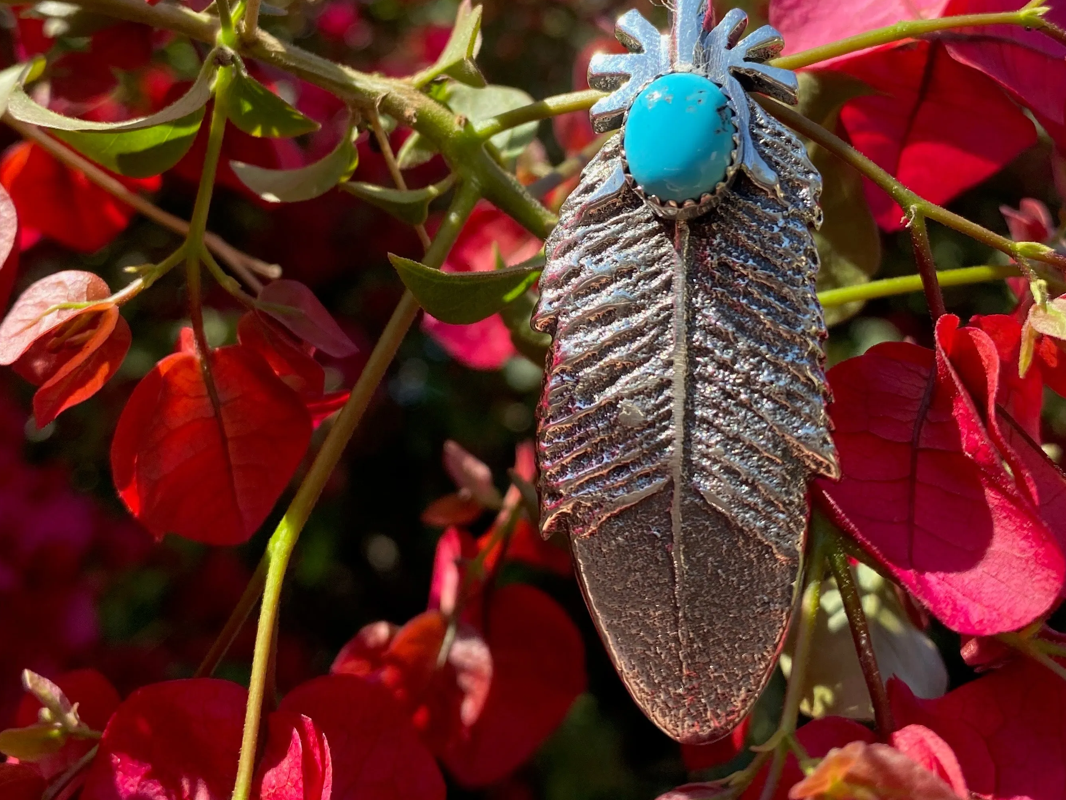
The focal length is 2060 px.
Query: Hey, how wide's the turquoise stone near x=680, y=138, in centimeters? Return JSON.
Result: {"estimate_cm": 0.9}
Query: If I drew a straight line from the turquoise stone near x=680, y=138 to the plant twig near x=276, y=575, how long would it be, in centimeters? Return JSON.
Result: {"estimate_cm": 5.3}
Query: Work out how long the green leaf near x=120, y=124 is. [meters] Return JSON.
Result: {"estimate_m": 0.018}
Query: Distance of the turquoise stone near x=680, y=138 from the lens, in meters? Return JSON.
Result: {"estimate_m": 0.175}
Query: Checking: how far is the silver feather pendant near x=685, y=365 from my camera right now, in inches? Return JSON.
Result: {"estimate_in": 6.9}
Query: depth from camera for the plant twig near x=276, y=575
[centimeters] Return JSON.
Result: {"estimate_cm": 18.4}
